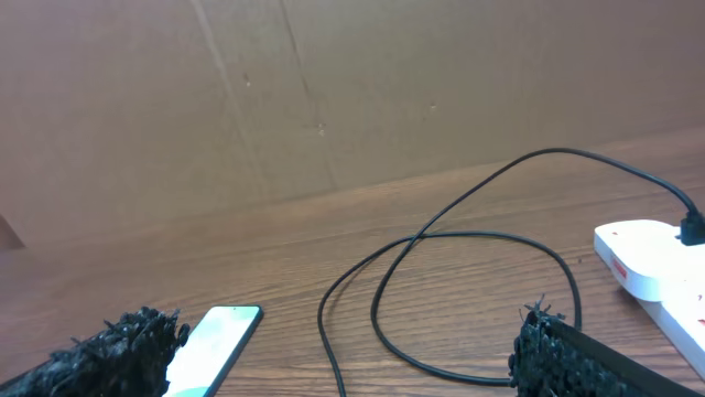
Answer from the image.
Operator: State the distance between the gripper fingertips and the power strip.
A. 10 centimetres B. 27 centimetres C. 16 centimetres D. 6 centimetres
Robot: B. 27 centimetres
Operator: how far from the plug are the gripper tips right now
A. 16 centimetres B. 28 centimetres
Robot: B. 28 centimetres
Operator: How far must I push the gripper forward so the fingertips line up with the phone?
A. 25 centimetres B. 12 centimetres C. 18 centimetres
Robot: C. 18 centimetres
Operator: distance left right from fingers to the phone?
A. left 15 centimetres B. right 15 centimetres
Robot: A. left 15 centimetres
